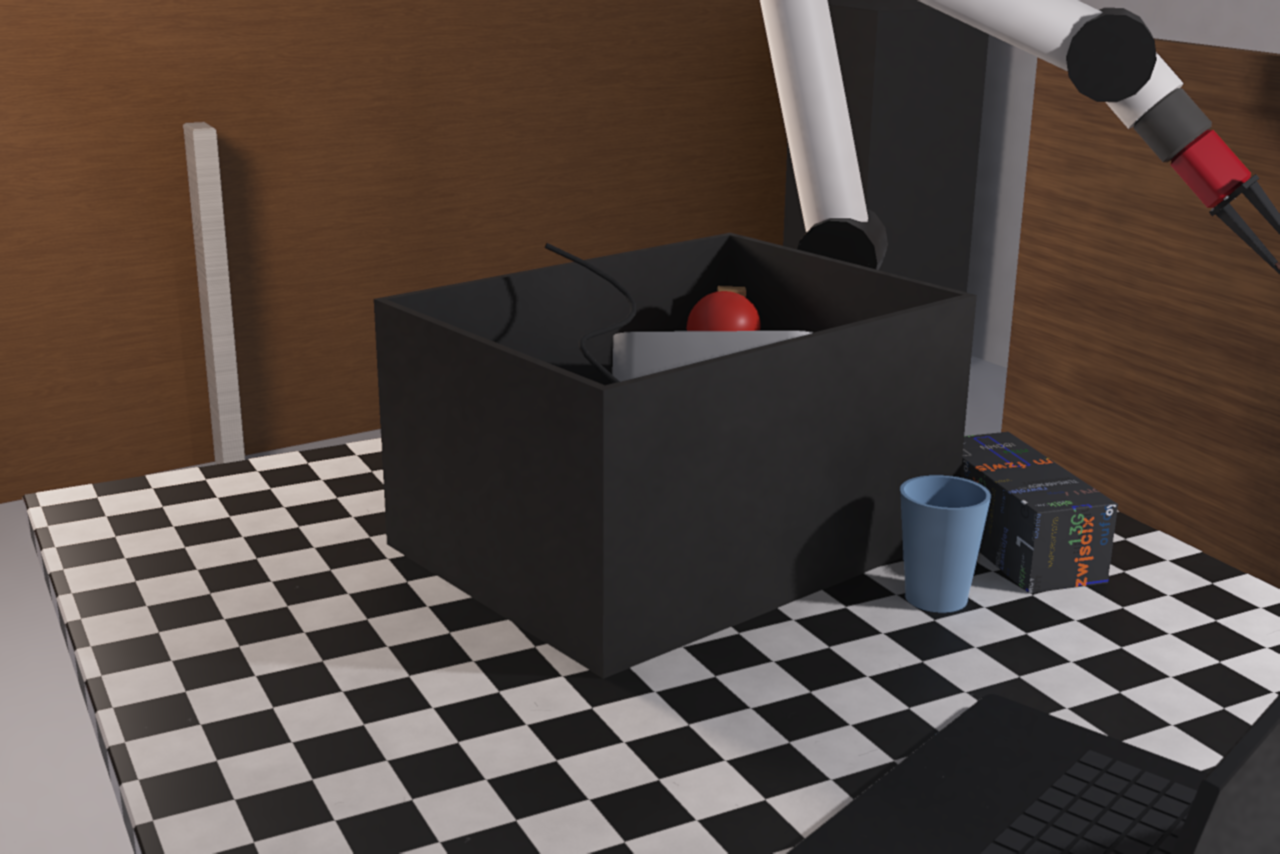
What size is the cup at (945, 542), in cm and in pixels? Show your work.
Physical size ≈ 10.9 cm
Edges: (945, 476), (945, 611)
Size in the image = 611 - 476 = 135 px
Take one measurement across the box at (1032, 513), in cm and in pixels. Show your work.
Physical size ≈ 10.2 cm
Edges: (997, 566), (1063, 468)
Size in the image = √((1063 - 997)² + (566 - 468)²) = 118 px
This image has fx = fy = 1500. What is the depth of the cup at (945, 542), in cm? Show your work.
Distance = focal length · physical size / size in the image = 1500 · 10.9 / 135 = 121.1 cm
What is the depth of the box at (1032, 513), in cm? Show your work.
Distance = focal length · physical size / size in the image = 1500 · 10.2 / 118 = 129.7 cm
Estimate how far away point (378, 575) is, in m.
1.24
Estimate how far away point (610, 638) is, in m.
1.08
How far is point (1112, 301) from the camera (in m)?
1.75
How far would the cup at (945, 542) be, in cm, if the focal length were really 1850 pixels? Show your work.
Distance = focal length · physical size / size in the image = 1850 · 10.9 / 135 = 149.4 cm
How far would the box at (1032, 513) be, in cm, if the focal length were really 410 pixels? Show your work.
Distance = focal length · physical size / size in the image = 410 · 10.2 / 118 = 35.4 cm
